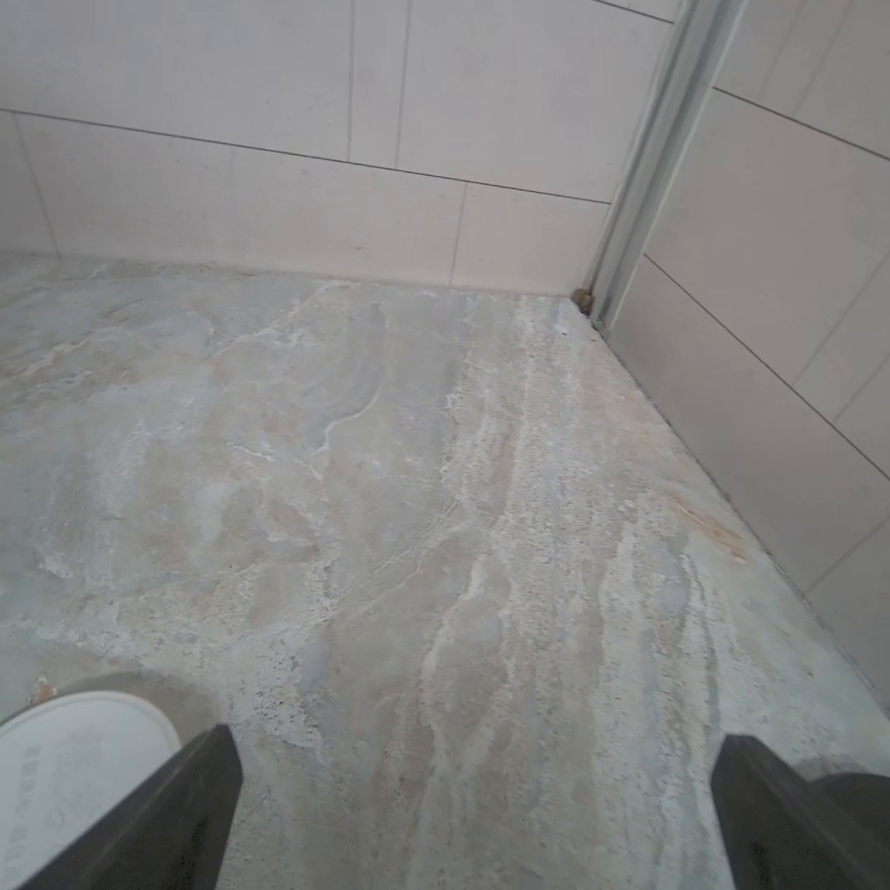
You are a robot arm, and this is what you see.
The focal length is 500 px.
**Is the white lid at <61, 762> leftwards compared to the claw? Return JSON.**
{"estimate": true}

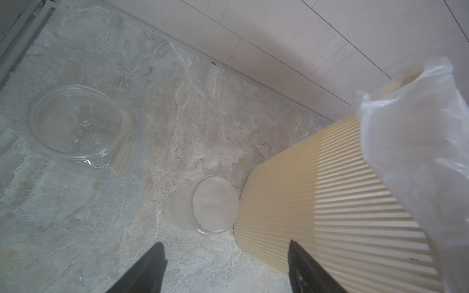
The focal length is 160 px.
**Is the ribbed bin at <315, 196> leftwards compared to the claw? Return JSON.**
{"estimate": false}

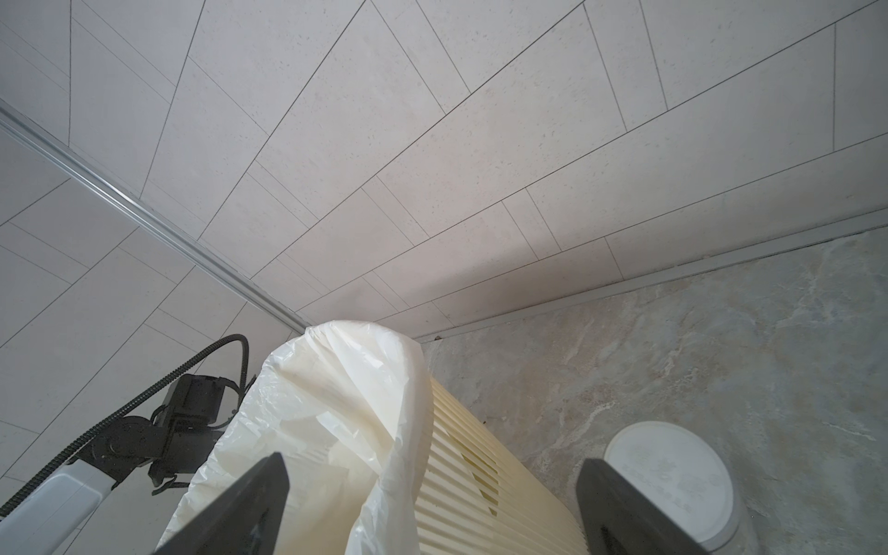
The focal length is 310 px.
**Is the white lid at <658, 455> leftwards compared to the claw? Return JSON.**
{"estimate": false}

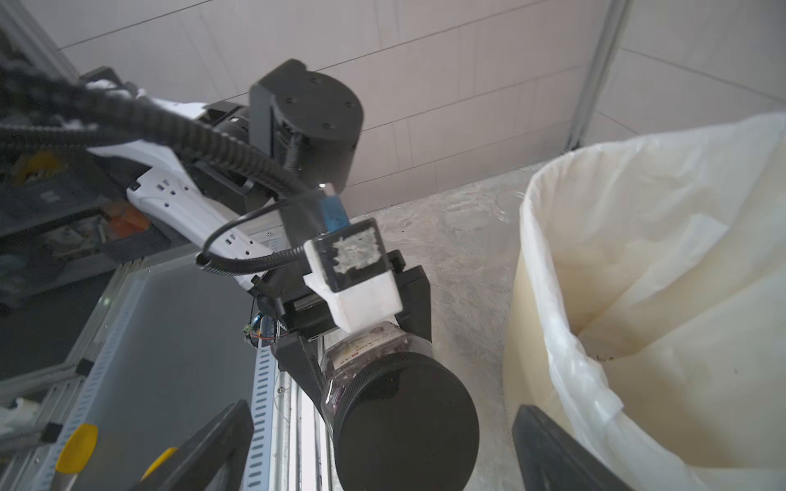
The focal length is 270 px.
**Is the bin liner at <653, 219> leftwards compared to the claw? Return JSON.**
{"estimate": false}

